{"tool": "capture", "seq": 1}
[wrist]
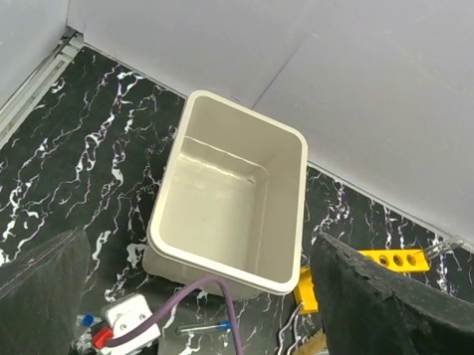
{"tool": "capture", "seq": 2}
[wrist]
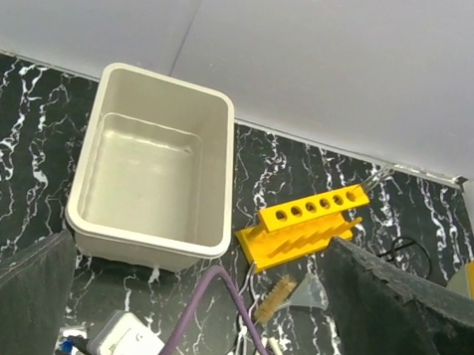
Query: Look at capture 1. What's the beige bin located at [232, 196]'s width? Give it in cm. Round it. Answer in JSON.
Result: {"value_cm": 21}
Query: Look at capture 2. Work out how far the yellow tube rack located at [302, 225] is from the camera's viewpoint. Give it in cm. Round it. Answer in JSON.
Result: {"value_cm": 75}
